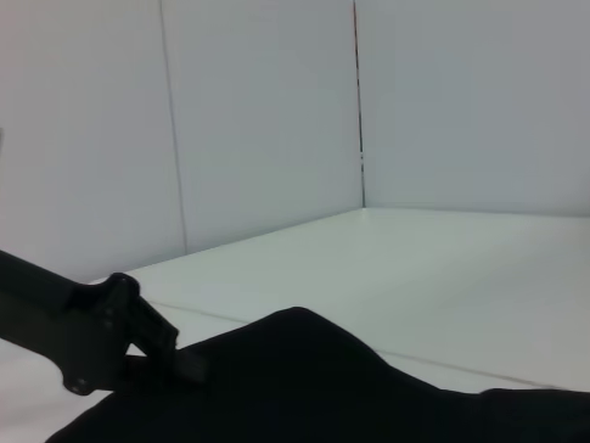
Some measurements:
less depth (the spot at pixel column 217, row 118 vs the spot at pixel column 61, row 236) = the spot at pixel column 61, row 236
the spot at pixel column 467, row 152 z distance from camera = 115.9 cm
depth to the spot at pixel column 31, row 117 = 86.0 cm
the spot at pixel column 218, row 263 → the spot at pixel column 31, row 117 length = 29.0 cm
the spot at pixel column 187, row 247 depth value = 104.6 cm
